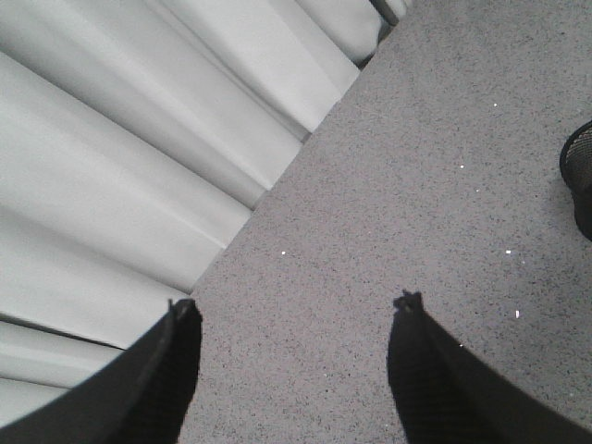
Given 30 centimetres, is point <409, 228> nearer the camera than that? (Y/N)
N.
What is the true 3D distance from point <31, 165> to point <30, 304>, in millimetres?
163 millimetres.
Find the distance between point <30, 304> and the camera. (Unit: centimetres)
52.4 centimetres.
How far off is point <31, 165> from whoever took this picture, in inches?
19.0 inches.
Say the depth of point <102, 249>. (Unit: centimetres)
59.3 centimetres.
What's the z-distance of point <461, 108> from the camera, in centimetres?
58.4 centimetres.
